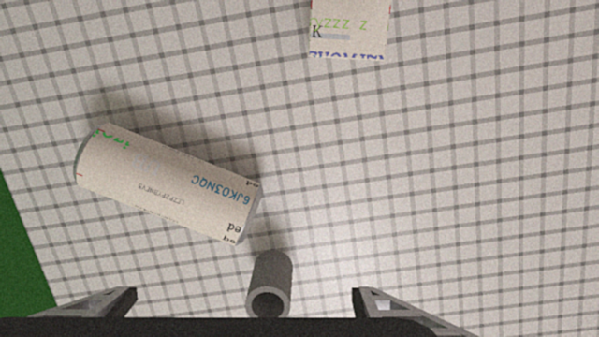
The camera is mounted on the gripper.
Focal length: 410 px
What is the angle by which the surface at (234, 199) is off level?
40°

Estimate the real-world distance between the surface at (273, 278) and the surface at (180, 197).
9.8 centimeters

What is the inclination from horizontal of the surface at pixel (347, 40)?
0°

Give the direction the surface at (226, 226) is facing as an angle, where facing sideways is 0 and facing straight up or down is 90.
85°

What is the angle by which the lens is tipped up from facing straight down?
18°

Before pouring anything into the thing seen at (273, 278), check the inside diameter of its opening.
2.6 centimeters

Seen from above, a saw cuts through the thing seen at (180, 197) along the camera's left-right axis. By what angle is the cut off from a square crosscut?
71°

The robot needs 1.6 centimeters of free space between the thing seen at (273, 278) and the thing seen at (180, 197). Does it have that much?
yes

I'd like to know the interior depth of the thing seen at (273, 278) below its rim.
5.4 centimeters

